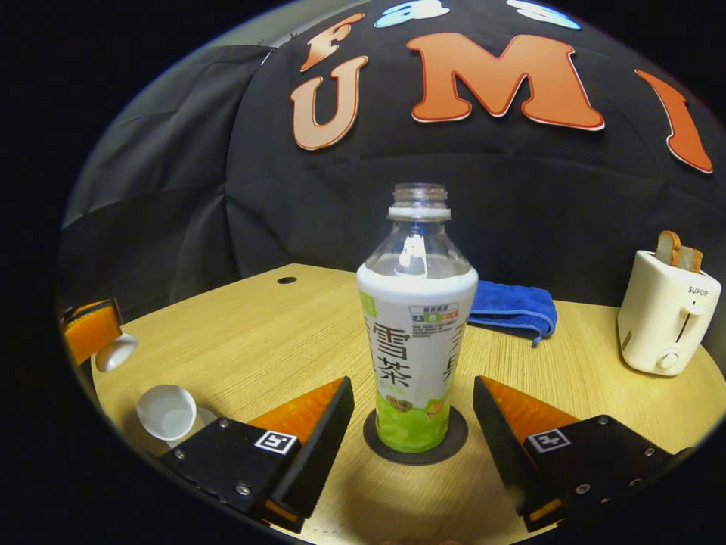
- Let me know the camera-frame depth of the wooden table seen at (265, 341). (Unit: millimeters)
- 331 millimeters
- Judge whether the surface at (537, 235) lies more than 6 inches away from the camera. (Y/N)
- Y
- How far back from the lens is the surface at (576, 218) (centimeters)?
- 26.4 centimeters
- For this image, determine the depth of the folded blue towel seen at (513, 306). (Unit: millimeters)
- 296 millimeters
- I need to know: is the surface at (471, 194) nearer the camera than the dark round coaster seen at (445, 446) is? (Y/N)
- N
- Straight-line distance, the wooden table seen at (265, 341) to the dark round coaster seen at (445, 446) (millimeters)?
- 286 millimeters
